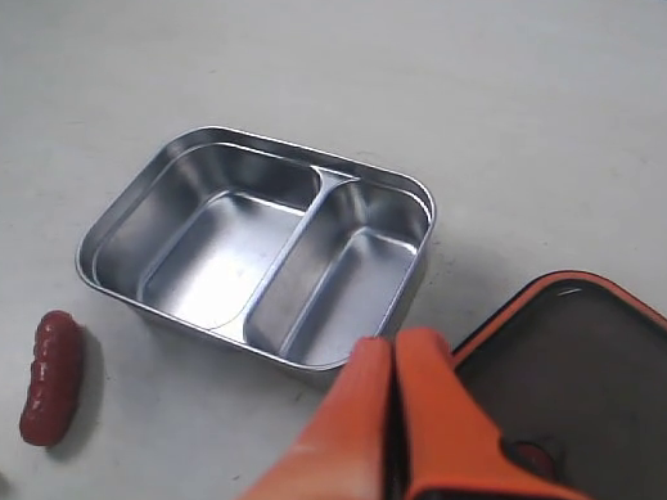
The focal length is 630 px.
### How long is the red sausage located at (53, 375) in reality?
8.8 cm

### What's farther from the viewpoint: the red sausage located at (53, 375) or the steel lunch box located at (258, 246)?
the steel lunch box

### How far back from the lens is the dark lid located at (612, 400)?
36.8 cm

